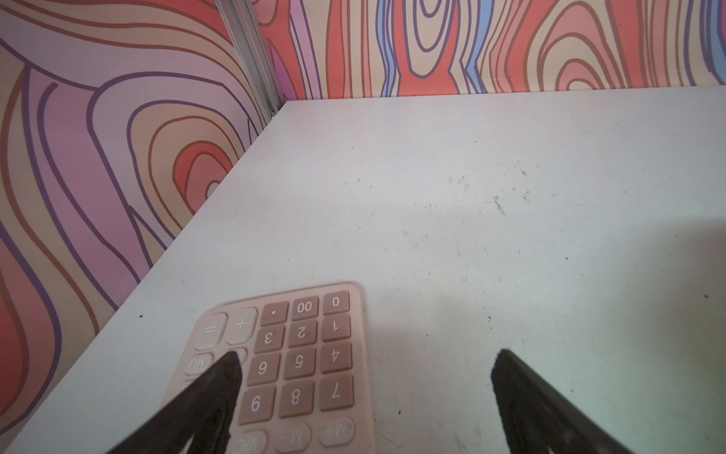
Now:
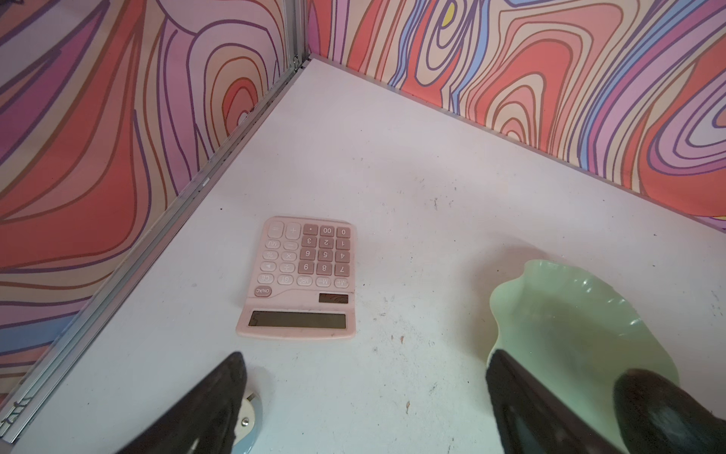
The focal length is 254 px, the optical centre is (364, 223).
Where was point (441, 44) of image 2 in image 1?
[430, 12]
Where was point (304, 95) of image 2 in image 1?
[277, 137]
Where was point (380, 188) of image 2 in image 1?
[394, 211]
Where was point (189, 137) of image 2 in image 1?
[120, 225]
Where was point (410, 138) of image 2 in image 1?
[425, 135]
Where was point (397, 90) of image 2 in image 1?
[394, 97]
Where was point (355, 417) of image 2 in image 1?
out of view
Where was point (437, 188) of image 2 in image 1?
[492, 182]
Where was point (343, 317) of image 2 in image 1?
out of view
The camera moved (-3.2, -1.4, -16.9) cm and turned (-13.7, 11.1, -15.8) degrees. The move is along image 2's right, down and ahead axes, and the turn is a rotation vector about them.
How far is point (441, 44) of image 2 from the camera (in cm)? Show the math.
Match in image 1: (430, 12)
Lens distortion: small, but non-square pixels can throw off triangulation
Estimated depth ≈ 46.2 cm
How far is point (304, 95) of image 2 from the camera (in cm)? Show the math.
Match in image 1: (277, 137)
Lens distortion: small, but non-square pixels can throw off triangulation
Estimated depth ≈ 46.4 cm
